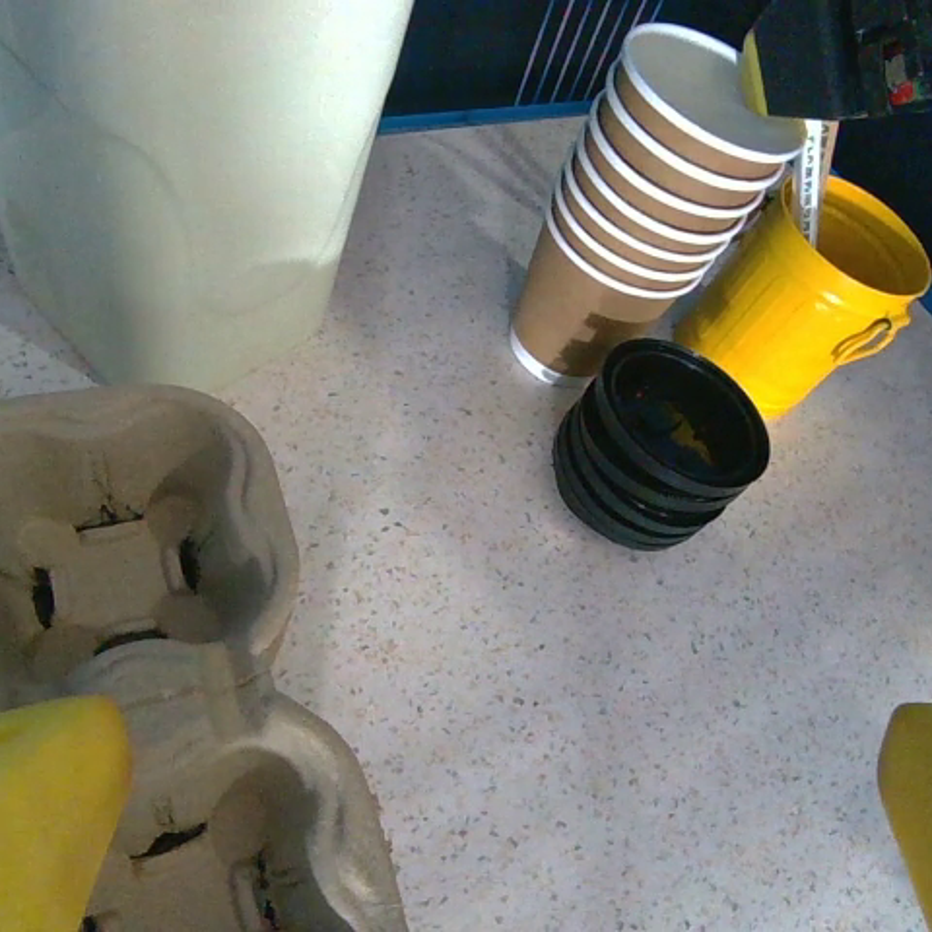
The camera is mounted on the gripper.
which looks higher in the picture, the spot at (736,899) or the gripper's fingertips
The gripper's fingertips.
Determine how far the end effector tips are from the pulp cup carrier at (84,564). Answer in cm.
21.5 cm.
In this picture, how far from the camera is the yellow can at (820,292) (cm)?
38.9 cm.
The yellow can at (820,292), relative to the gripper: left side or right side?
Right.
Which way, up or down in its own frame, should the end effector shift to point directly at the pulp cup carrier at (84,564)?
Down.
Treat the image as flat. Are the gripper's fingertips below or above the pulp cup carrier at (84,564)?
Below.
